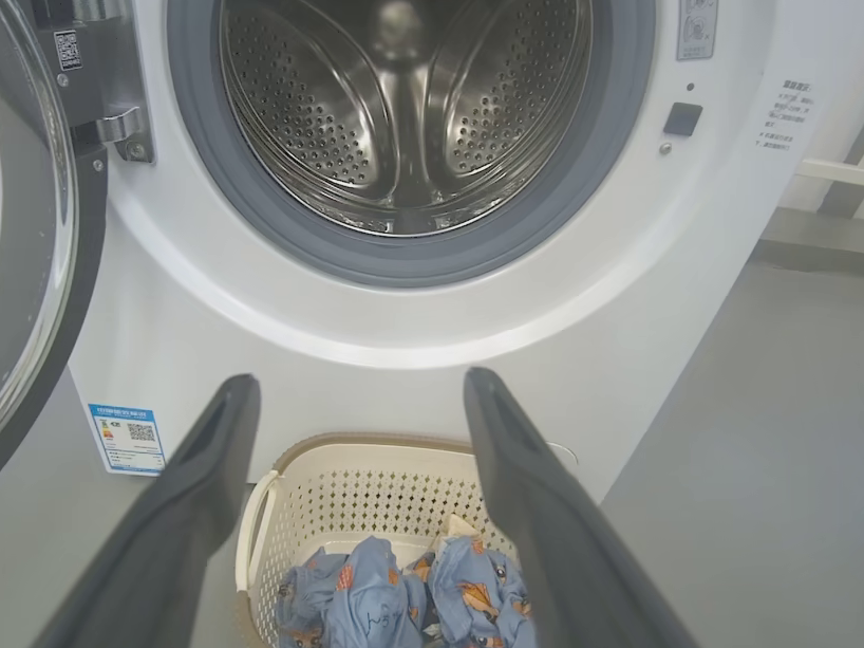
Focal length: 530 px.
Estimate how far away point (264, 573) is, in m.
0.430
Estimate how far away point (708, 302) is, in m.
0.432
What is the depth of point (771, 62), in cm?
32.7
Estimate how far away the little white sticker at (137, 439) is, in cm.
55.5
